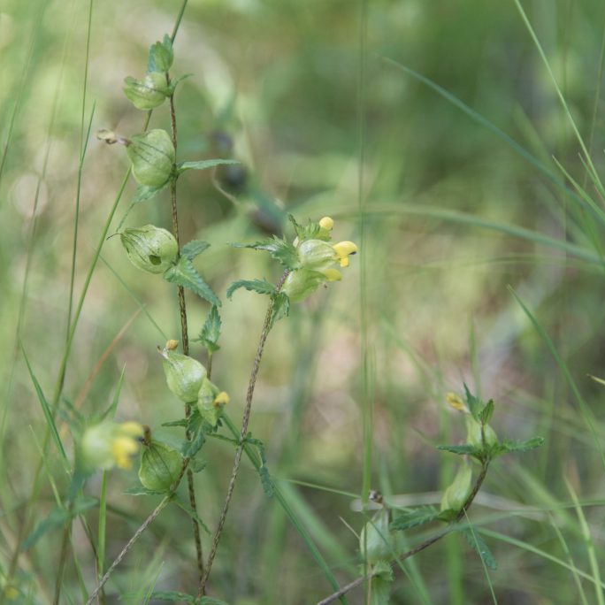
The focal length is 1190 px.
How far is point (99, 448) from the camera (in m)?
0.246
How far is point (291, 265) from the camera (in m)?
0.281
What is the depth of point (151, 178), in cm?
28.4
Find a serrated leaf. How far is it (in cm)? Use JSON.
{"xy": [276, 251], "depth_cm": 27.8}
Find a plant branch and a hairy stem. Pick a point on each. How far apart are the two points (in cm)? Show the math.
Plant branch: at (179, 294), depth: about 29.4 cm
Hairy stem: at (241, 440), depth: about 27.8 cm
Difference in the image plane: about 3.8 cm
Depth difference = 29.4 - 27.8 = 1.6 cm
Distance = sqrt(difference in the image plane^2 + depth difference^2) = sqrt(3.8^2 + 1.6^2) = 4.1 cm
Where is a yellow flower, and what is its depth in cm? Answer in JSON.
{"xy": [110, 445], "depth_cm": 24.6}
